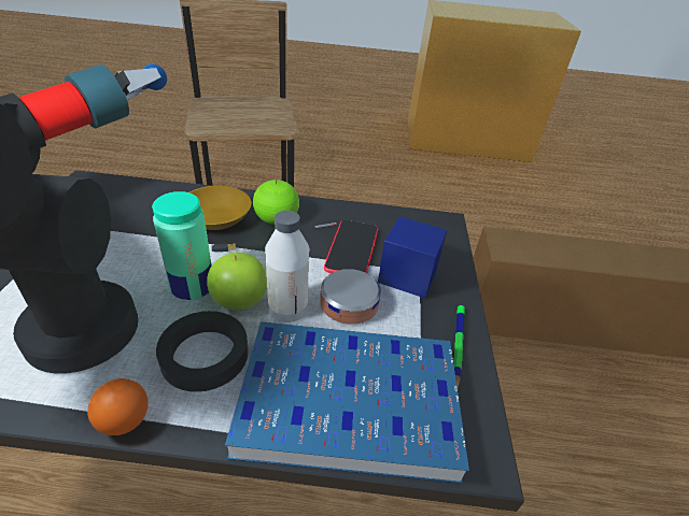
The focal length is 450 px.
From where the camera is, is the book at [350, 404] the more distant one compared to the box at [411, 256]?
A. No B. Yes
A
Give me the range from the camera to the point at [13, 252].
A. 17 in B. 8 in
A
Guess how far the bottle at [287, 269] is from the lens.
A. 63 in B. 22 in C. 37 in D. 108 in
B
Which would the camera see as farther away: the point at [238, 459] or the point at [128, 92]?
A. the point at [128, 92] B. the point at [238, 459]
A
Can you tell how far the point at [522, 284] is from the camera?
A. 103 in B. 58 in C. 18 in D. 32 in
B
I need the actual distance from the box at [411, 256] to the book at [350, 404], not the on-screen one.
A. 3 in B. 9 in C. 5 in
B
